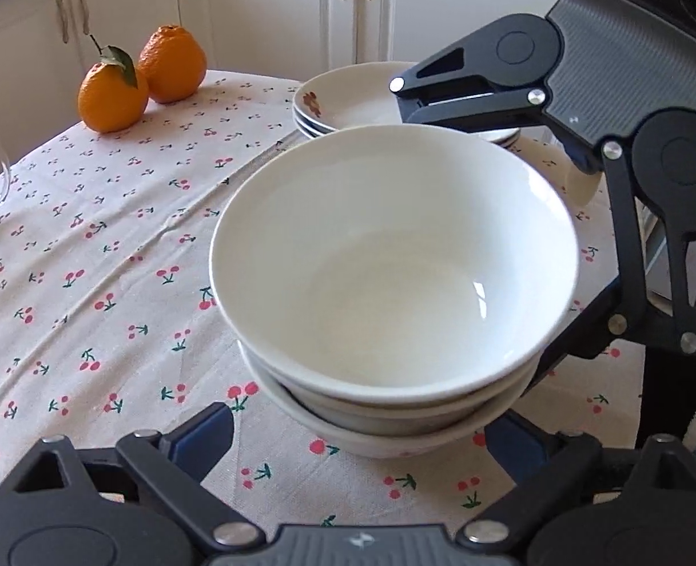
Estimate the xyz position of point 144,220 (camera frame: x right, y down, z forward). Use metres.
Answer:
(-0.141, -0.045, 0.270)

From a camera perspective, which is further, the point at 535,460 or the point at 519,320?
the point at 519,320

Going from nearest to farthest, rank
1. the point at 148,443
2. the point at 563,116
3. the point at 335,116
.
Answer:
the point at 148,443
the point at 563,116
the point at 335,116

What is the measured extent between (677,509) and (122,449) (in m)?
0.117

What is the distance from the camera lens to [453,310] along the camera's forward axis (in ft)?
0.471

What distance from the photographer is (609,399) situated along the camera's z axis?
173 mm

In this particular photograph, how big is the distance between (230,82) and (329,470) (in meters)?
0.463

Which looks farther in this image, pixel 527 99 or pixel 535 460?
pixel 527 99

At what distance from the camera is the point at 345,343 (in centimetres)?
14.2

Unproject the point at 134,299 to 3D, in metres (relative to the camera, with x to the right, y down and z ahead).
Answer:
(-0.121, 0.008, 0.220)

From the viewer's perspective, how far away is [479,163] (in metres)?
0.141

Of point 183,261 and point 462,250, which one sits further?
point 183,261

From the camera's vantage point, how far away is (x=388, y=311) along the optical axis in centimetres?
14.8

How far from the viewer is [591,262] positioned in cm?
24.3

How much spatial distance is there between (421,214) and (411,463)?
98 mm

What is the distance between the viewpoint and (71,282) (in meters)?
0.230

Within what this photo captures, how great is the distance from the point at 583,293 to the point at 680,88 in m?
0.142

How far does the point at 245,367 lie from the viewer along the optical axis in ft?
0.626

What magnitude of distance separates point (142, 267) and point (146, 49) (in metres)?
0.303

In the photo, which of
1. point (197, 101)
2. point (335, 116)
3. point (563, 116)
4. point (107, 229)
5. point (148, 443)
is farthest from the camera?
point (197, 101)

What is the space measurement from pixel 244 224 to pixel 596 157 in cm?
12.8

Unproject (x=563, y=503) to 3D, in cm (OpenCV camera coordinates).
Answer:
(4.2, 4.2, 6.7)

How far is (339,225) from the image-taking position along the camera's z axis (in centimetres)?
15.7
